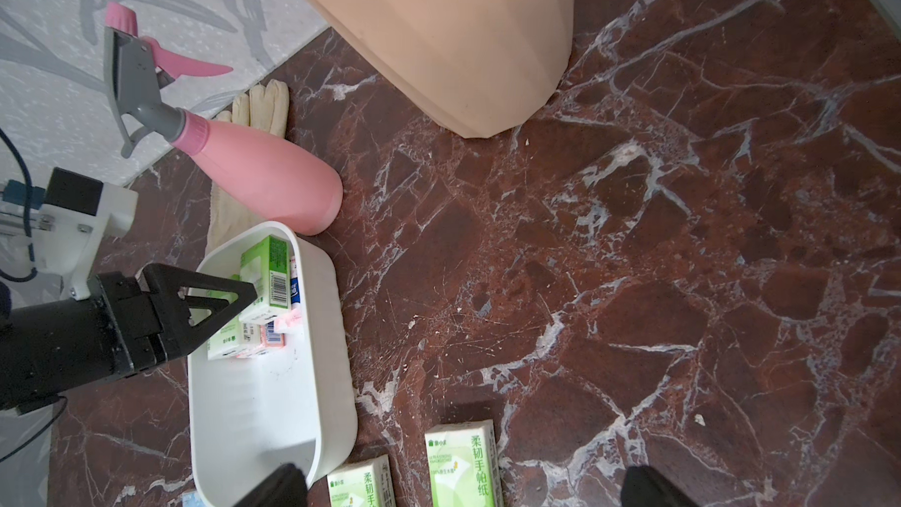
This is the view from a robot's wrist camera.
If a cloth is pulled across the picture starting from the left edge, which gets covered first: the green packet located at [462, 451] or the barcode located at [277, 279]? The barcode
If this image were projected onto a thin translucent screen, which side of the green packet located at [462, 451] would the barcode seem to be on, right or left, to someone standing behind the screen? Right
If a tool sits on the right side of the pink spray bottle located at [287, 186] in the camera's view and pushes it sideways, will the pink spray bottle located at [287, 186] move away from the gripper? Yes
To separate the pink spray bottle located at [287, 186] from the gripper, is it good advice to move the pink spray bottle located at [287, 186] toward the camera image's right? No
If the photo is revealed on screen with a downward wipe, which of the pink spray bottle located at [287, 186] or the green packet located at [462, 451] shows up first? The pink spray bottle
